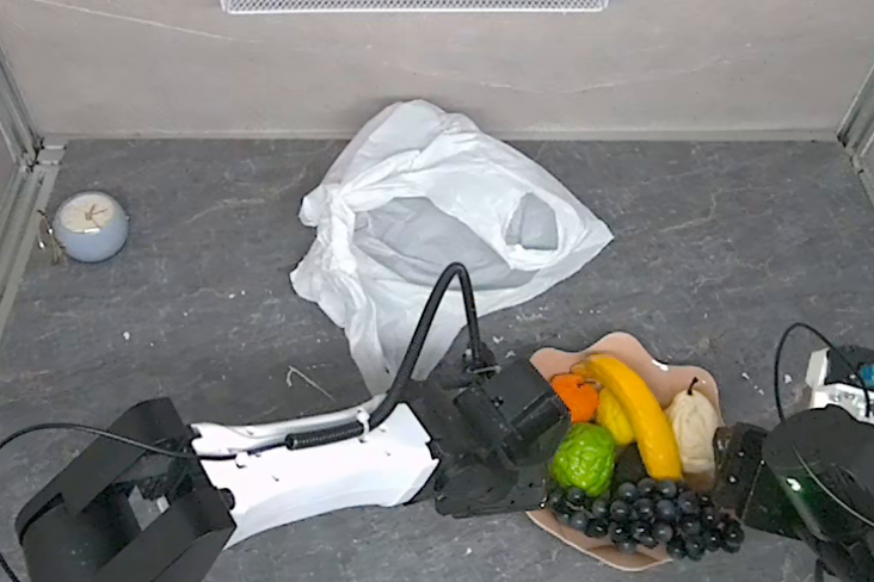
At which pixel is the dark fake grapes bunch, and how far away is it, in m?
(675, 520), 0.791 m
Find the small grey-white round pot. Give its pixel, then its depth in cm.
(90, 226), 108.1 cm
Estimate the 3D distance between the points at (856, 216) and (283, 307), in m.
0.766
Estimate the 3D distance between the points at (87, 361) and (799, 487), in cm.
77.4
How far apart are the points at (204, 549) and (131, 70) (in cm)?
85.2
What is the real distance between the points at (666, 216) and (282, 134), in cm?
54.0
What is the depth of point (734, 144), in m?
1.236
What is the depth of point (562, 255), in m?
1.008
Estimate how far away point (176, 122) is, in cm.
125.4
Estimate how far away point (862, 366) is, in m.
0.619
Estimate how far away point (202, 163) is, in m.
1.206
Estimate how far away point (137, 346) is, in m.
1.023
